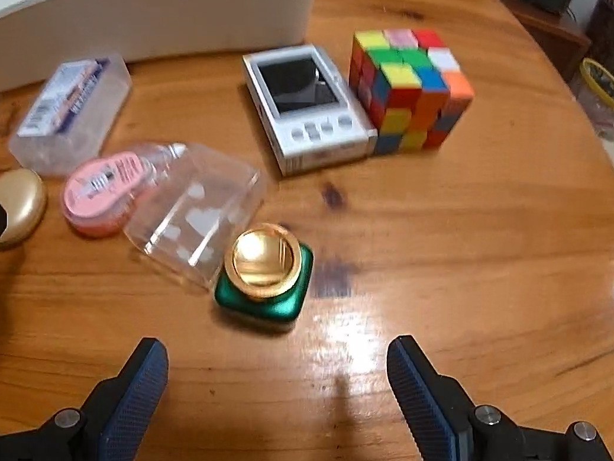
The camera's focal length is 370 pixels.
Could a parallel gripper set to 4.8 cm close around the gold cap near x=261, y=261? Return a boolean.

True

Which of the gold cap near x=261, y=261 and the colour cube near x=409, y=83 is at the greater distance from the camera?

The colour cube

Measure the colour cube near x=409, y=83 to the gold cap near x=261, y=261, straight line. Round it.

4 in

